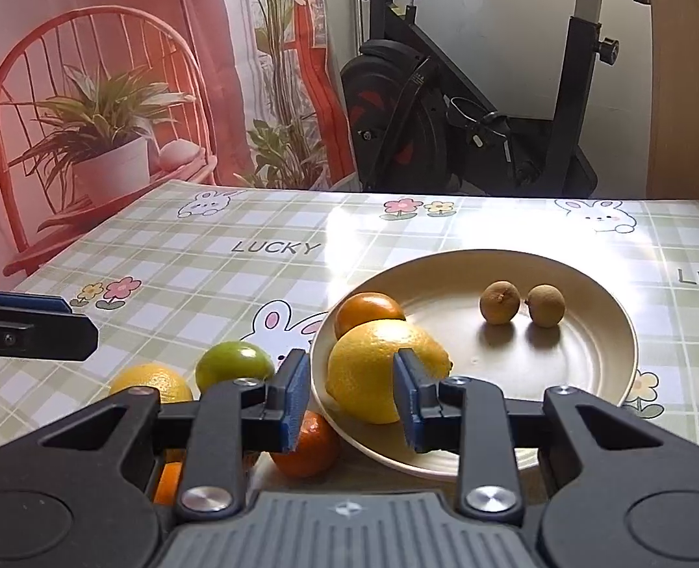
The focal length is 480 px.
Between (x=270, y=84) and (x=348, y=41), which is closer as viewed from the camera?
(x=270, y=84)

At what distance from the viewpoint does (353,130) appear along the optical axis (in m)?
1.390

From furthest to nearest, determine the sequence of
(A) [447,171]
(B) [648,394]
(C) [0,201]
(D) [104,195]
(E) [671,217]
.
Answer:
(A) [447,171] → (D) [104,195] → (C) [0,201] → (E) [671,217] → (B) [648,394]

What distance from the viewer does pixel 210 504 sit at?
0.189ft

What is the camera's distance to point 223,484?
62 millimetres

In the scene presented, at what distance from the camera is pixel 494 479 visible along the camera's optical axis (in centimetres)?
6.4

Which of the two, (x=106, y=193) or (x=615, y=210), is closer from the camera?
(x=615, y=210)

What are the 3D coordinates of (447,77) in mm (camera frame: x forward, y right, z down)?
(1079, 238, -494)

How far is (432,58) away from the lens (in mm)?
1082

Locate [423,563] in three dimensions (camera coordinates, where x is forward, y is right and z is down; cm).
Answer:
(4.7, 0.8, 3.1)

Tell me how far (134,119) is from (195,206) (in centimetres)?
27.9

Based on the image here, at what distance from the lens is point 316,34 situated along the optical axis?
1.117 metres

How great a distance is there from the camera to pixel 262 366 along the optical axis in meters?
0.277

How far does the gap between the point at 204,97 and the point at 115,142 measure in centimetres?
19.9

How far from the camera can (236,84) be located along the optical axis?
896 mm

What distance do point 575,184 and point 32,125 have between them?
3.505ft

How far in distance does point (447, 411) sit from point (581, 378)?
19.6cm

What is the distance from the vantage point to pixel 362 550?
0.050 metres

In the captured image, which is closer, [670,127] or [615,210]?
[615,210]

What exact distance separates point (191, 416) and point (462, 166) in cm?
121.5

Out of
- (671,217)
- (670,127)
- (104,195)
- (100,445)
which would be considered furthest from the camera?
(104,195)

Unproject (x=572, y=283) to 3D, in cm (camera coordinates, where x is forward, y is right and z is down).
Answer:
(30.1, 14.9, 0.2)

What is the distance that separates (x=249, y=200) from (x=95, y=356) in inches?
11.22
